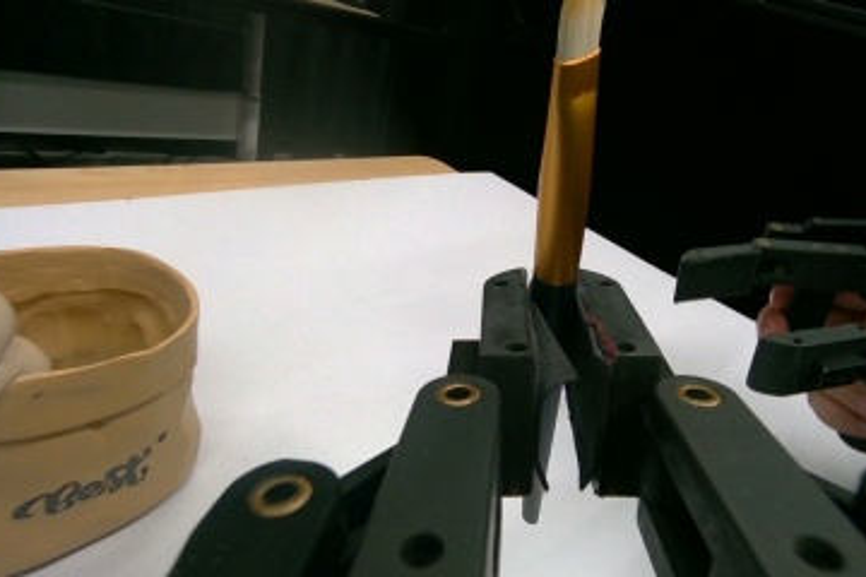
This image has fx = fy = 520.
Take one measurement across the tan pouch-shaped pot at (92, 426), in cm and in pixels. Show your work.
True size ≈ 9.6 cm
Edges: (92, 248), (92, 539)
Size in the image = 539 - 248 = 291 px
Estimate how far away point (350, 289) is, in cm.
34.6
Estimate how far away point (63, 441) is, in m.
0.143
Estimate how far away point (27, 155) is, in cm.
164.4
